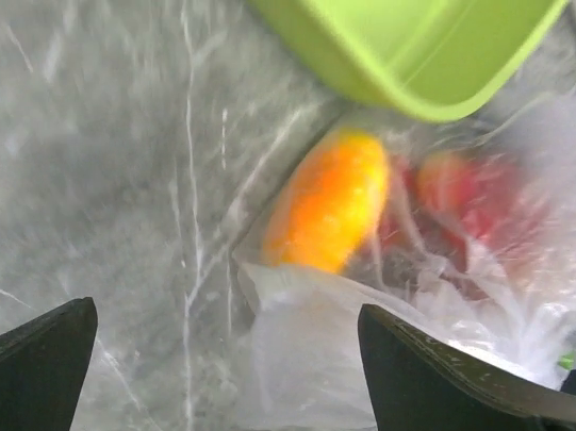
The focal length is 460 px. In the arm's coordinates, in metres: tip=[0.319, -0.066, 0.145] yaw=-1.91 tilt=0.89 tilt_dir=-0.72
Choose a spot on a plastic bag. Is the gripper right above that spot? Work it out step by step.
Plastic bag: pixel (447, 244)
Where the gripper would land: (138, 267)
Gap right in the image: about 0.166 m
Gap up in the image: about 0.016 m
Image right, in the arm's axes = (cos(yaw), sin(yaw)) = (cos(-1.91), sin(-1.91)) = (-0.333, -0.943)
Image up, in the arm's axes = (-sin(yaw), cos(yaw)) = (0.943, -0.333)
Move = gap right * image right + gap up * image up = 0.166 * (-0.333, -0.943) + 0.016 * (0.943, -0.333) = (-0.040, -0.162) m
Target = tip + move = (0.319, -0.066) + (-0.040, -0.162) = (0.279, -0.228) m
Length of the move = sqrt((-0.040)^2 + (-0.162)^2) = 0.167 m
Lined up (within 0.02 m)? 0.167 >= 0.02, so no
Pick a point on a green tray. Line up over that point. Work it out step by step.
Green tray: pixel (420, 57)
Where the gripper would land: (138, 267)
Gap right in the image: about 0.198 m
Gap up in the image: about 0.147 m
Image right, in the arm's axes = (cos(yaw), sin(yaw)) = (cos(-1.91), sin(-1.91)) = (-0.333, -0.943)
Image up, in the arm's axes = (-sin(yaw), cos(yaw)) = (0.943, -0.333)
Move = gap right * image right + gap up * image up = 0.198 * (-0.333, -0.943) + 0.147 * (0.943, -0.333) = (0.073, -0.236) m
Target = tip + move = (0.319, -0.066) + (0.073, -0.236) = (0.392, -0.302) m
Length of the move = sqrt(0.073^2 + (-0.236)^2) = 0.247 m
Lined up already (within 0.02 m)? 0.247 >= 0.02, so no
